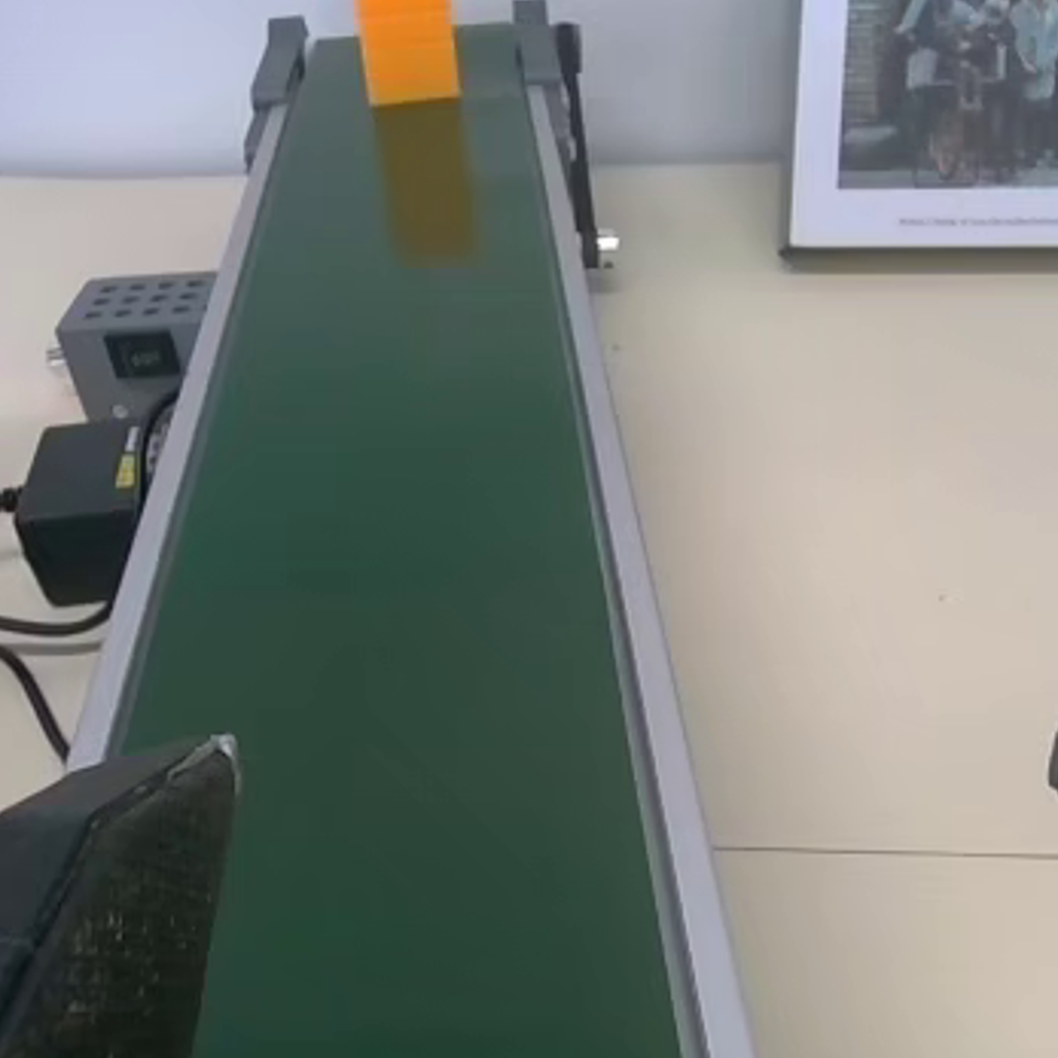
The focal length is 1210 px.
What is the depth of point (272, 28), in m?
0.489
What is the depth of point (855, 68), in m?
0.450
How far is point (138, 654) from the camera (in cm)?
21.2
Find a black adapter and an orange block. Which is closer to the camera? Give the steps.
Black adapter: at (77, 507), depth ≈ 32.5 cm
Orange block: at (403, 1), depth ≈ 42.0 cm
Compare the depths: 32.5 < 42.0
Closer to the camera: black adapter
